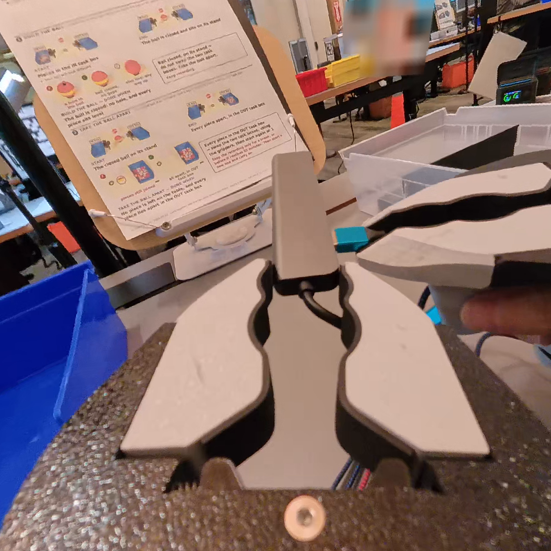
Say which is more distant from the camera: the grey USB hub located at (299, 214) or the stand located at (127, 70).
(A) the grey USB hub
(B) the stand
B
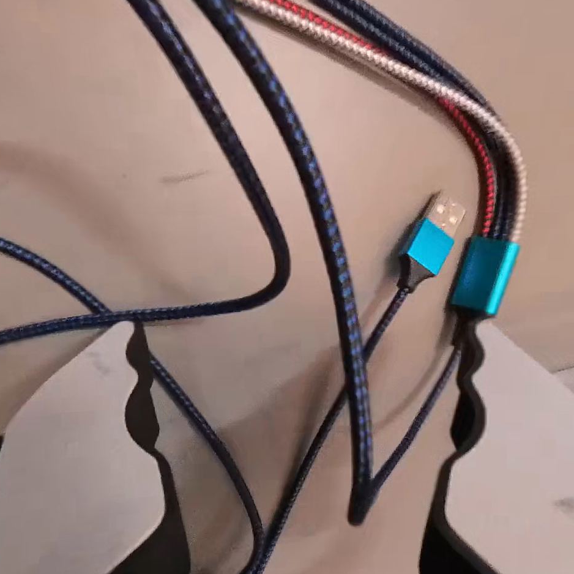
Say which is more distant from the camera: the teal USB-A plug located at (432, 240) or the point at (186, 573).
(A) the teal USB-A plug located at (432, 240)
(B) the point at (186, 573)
A
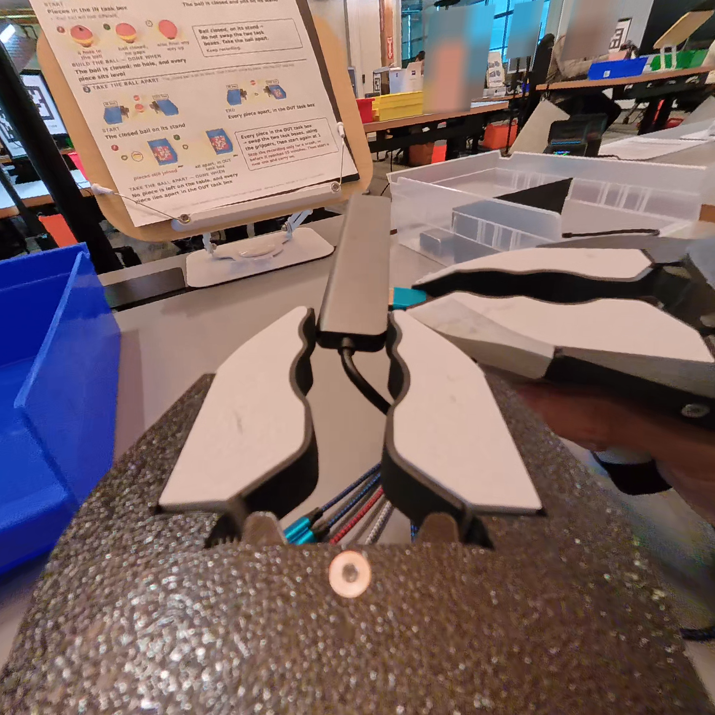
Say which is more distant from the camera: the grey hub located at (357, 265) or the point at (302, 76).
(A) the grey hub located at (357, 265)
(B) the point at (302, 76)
B
